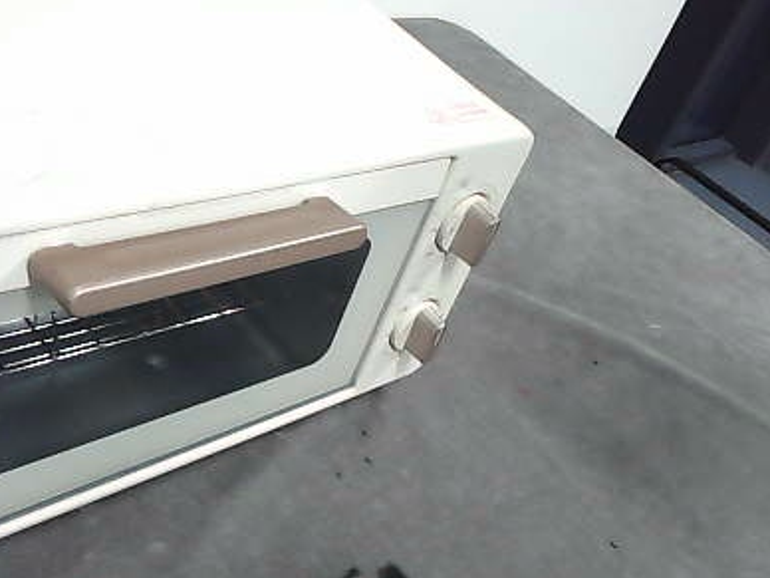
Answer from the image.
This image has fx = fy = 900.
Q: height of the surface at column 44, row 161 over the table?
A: Its height is 8.0 in.
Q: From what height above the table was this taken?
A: It's 15.3 in up.
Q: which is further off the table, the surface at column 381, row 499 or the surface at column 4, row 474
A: It's the surface at column 4, row 474.
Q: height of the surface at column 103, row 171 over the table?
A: Its height is 8.0 in.
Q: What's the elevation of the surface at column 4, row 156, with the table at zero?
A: Its height is 8.0 in.
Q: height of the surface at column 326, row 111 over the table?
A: It's 8.1 in up.
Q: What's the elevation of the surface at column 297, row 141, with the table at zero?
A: It's 8.1 in up.
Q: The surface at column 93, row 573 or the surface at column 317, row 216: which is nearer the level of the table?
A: It's the surface at column 93, row 573.
